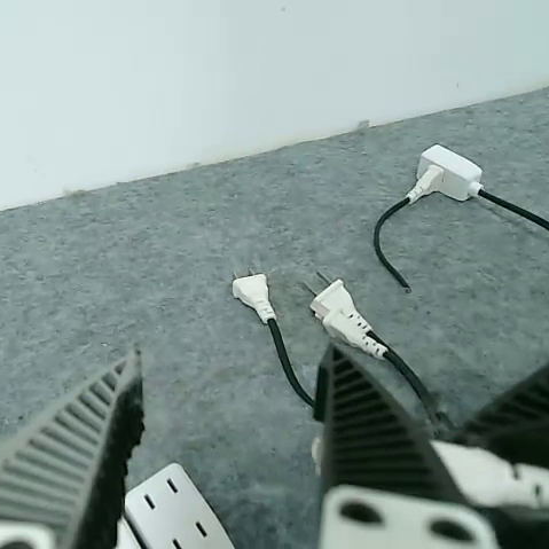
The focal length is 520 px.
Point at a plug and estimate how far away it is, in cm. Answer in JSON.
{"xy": [445, 171], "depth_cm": 40.4}
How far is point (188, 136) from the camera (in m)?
0.477
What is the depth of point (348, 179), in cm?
42.7
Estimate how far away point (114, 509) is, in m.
0.094
